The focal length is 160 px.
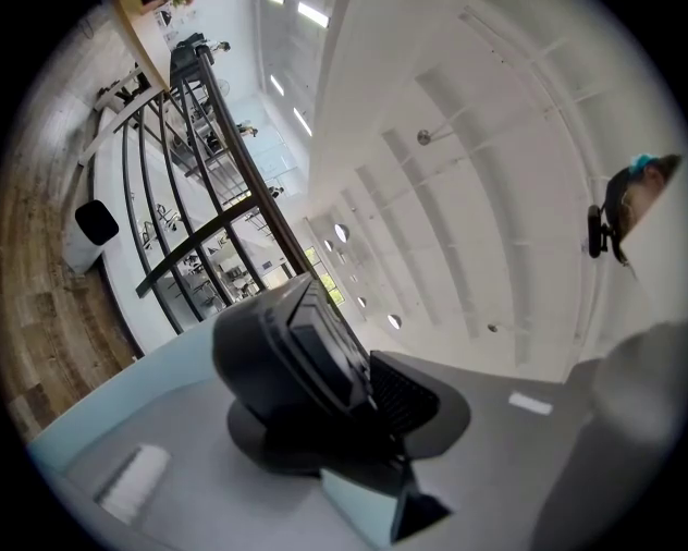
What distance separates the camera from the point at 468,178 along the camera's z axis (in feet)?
5.327

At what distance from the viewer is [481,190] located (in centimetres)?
157.2

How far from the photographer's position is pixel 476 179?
60.82 inches

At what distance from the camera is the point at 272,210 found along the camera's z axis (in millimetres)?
605

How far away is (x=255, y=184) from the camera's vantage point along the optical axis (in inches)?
22.85

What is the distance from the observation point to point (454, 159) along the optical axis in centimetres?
161.7

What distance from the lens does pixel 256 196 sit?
0.588 meters

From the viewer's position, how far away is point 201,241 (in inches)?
22.40

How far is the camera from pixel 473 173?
1.538 metres
